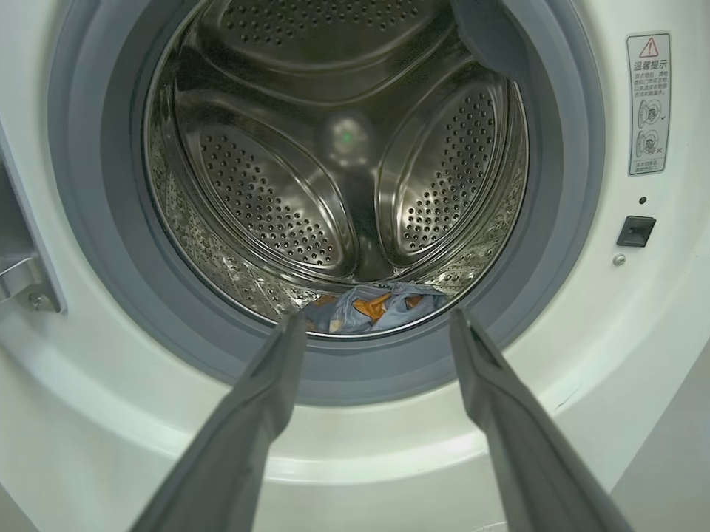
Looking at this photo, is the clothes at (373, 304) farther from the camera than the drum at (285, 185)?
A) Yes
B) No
B
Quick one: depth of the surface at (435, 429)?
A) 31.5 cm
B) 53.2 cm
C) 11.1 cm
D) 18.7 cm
A
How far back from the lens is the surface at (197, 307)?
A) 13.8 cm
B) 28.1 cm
B
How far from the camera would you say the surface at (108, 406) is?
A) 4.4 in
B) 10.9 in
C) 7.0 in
B
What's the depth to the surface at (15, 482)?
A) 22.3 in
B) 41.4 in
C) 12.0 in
C
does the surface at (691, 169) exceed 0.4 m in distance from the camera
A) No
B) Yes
A
